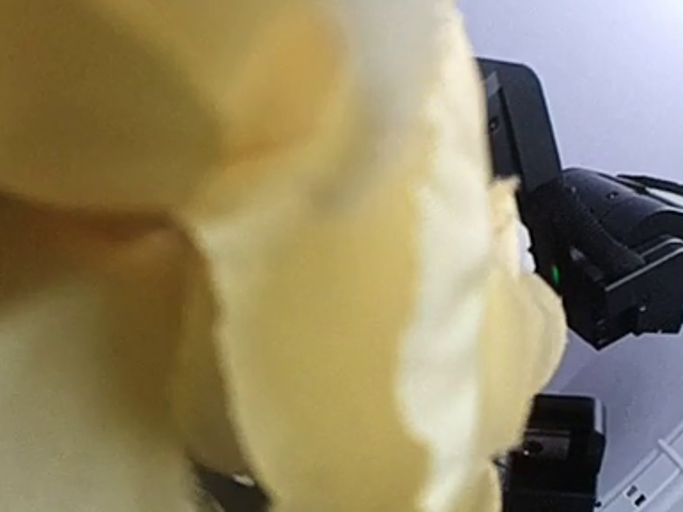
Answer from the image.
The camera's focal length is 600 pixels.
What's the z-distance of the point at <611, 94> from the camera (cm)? approx. 50 cm
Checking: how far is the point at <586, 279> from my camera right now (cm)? approx. 22 cm
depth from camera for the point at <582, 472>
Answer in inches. approx. 6 in
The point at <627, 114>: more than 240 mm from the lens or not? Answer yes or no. yes
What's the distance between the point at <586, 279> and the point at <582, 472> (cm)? approx. 8 cm
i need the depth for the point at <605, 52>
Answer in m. approx. 0.49 m
